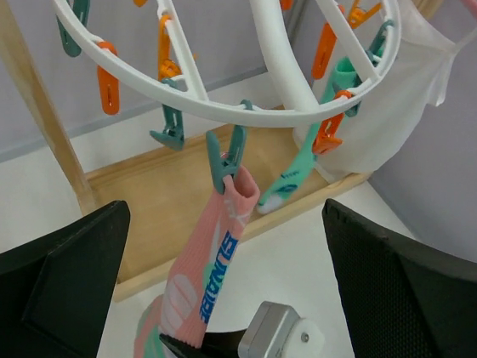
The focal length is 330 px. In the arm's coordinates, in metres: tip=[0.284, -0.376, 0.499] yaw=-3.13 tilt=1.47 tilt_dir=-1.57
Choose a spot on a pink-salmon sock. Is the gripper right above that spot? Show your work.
Pink-salmon sock: at (178, 314)
Spot straight below the gripper: (200, 294)
Error right in the picture ≈ -0.018 m
Error up in the picture ≈ -0.010 m
Picture right, in the arm's axes = (cos(yaw), sin(yaw)) = (cos(-3.13), sin(-3.13)) = (-1.000, -0.012)
Picture up, in the arm's axes = (-sin(yaw), cos(yaw)) = (0.012, -1.000)
Move = error right × picture right + error up × picture up = -0.018 × (-1.000, -0.012) + (-0.010) × (0.012, -1.000) = (0.018, 0.010) m
Goal = tip + move = (0.284, -0.376) + (0.018, 0.010) = (0.302, -0.366) m
Distance to move = √(0.018² + 0.010²) = 0.021 m
Lined up (within 0.02 m)? 0.021 ≥ 0.02, so no
